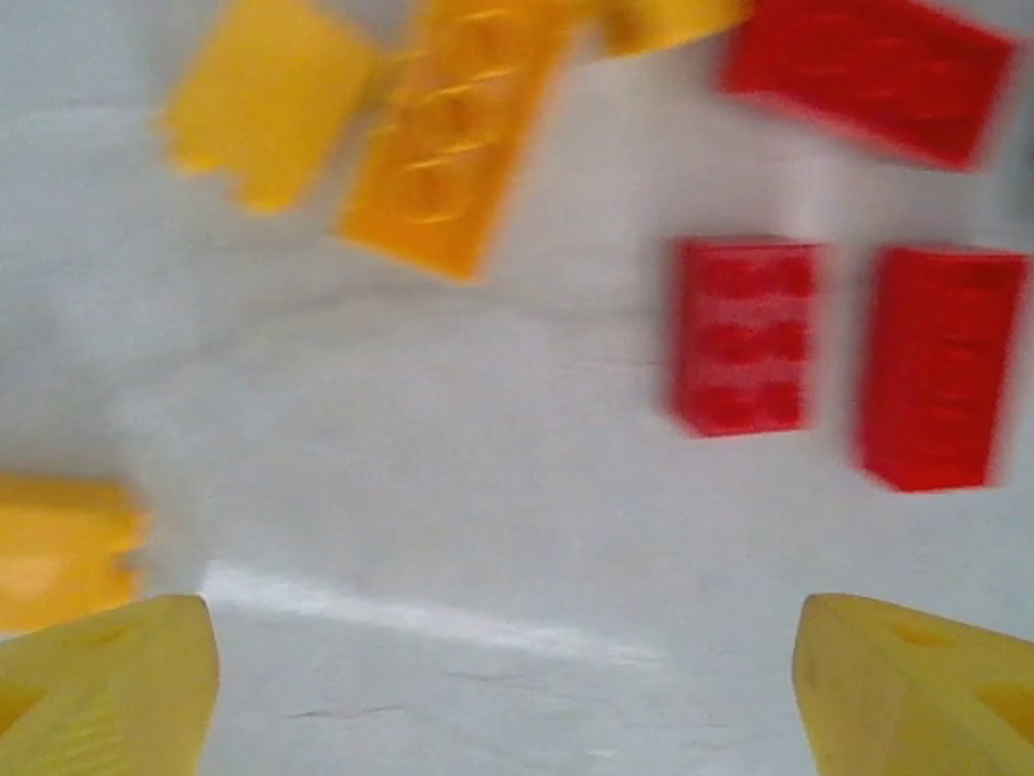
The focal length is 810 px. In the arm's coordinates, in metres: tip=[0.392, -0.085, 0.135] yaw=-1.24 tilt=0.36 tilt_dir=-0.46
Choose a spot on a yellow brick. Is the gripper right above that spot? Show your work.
Yellow brick: at (270, 91)
Spot straight below the gripper: (385, 387)
Offset right in the image ≈ -0.023 m
Offset up in the image ≈ 0.068 m
Image right, in the arm's axes = (cos(yaw), sin(yaw)) = (cos(-1.24), sin(-1.24)) = (0.325, -0.946)
Image up, in the arm's axes = (-sin(yaw), cos(yaw)) = (0.946, 0.325)
Move = offset right × image right + offset up × image up = -0.023 × (0.325, -0.946) + 0.068 × (0.946, 0.325) = (0.057, 0.044) m
New position = tip + move = (0.392, -0.085) + (0.057, 0.044) = (0.449, -0.041) m
Length of the move = √(0.057² + 0.044²) = 0.072 m
Lined up (within 0.02 m)? 0.072 ≥ 0.02, so no
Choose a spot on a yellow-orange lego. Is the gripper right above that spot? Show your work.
Yellow-orange lego: at (23, 550)
Spot straight below the gripper: (385, 387)
Offset right in the image ≈ -0.082 m
Offset up in the image ≈ -0.028 m
Image right, in the arm's axes = (cos(yaw), sin(yaw)) = (cos(-1.24), sin(-1.24)) = (0.325, -0.946)
Image up, in the arm's axes = (-sin(yaw), cos(yaw)) = (0.946, 0.325)
Move = offset right × image right + offset up × image up = -0.082 × (0.325, -0.946) + (-0.028) × (0.946, 0.325) = (-0.053, 0.068) m
New position = tip + move = (0.392, -0.085) + (-0.053, 0.068) = (0.339, -0.017) m
Length of the move = √((-0.053)² + 0.068²) = 0.086 m
Lined up (within 0.02 m)? 0.086 ≥ 0.02, so no
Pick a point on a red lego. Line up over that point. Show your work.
Red lego: at (843, 50)
Spot straight below the gripper: (385, 387)
Offset right in the image ≈ 0.099 m
Offset up in the image ≈ 0.077 m
Image right, in the arm's axes = (cos(yaw), sin(yaw)) = (cos(-1.24), sin(-1.24)) = (0.325, -0.946)
Image up, in the arm's axes = (-sin(yaw), cos(yaw)) = (0.946, 0.325)
Move = offset right × image right + offset up × image up = 0.099 × (0.325, -0.946) + 0.077 × (0.946, 0.325) = (0.105, -0.069) m
New position = tip + move = (0.392, -0.085) + (0.105, -0.069) = (0.497, -0.154) m
Length of the move = √(0.105² + (-0.069)²) = 0.126 m
Lined up already (within 0.02 m)? 0.126 ≥ 0.02, so no
